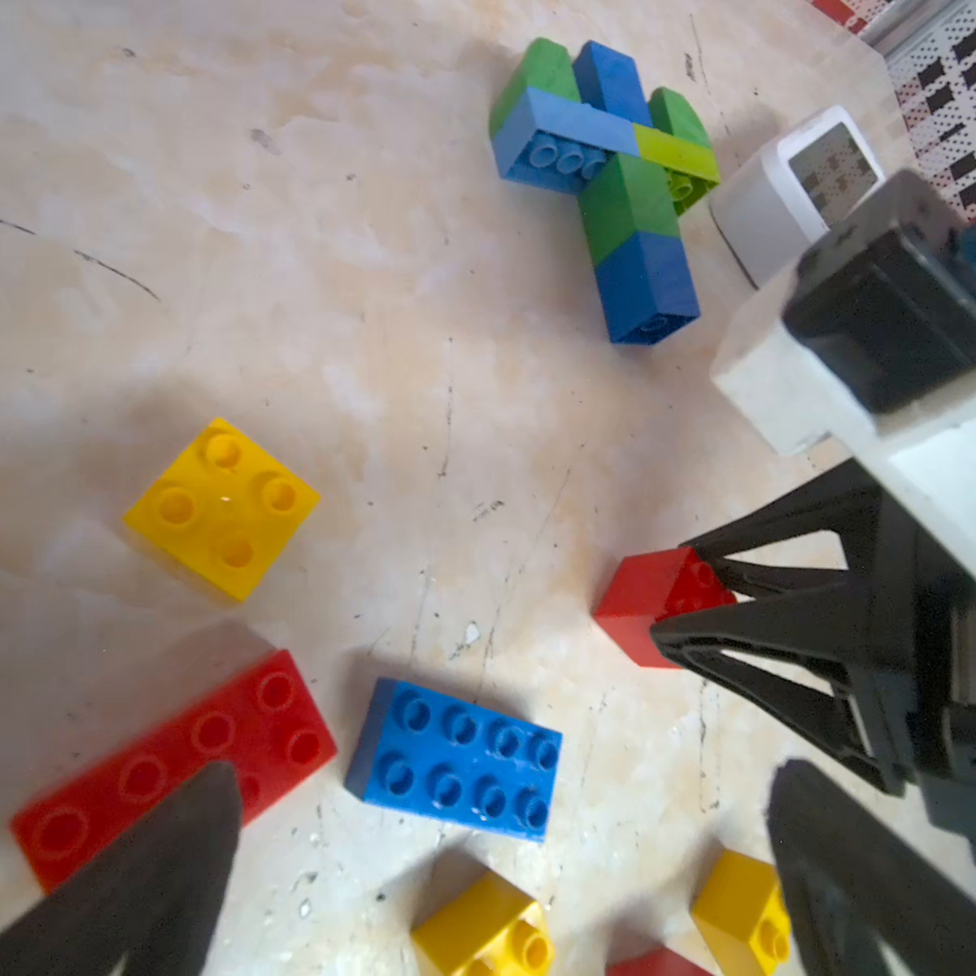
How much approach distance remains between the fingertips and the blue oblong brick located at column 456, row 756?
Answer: 5.2 centimeters
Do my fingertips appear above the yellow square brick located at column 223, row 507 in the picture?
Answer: No
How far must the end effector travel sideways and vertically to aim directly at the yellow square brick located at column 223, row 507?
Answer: Left by 6.7 centimeters; up by 2.3 centimeters
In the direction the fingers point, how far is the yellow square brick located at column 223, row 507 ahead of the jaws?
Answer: 5.4 centimeters
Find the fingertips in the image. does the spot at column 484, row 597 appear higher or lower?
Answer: Higher
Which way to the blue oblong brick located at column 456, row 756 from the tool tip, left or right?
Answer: Left
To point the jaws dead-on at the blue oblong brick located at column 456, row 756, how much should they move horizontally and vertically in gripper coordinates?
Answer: Left by 1.4 centimeters; down by 5.8 centimeters
